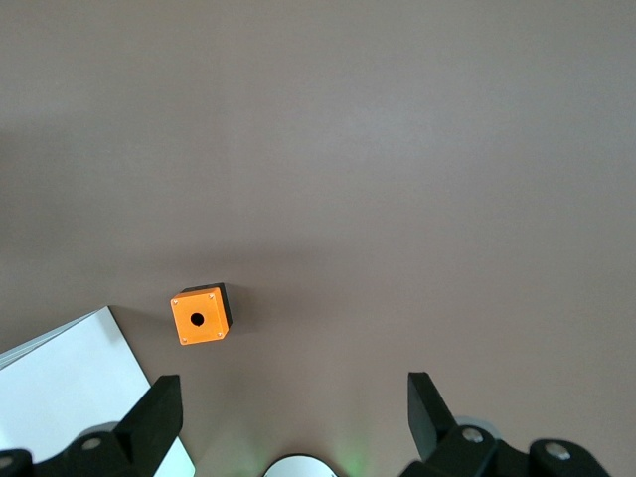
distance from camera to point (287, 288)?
about 66.4 cm

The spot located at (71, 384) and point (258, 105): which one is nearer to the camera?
the spot located at (71, 384)

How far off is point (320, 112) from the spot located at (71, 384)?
about 53.3 cm

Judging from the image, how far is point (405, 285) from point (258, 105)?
about 38.5 cm

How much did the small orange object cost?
Can't tell from the photo

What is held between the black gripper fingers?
Nothing

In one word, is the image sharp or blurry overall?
Sharp

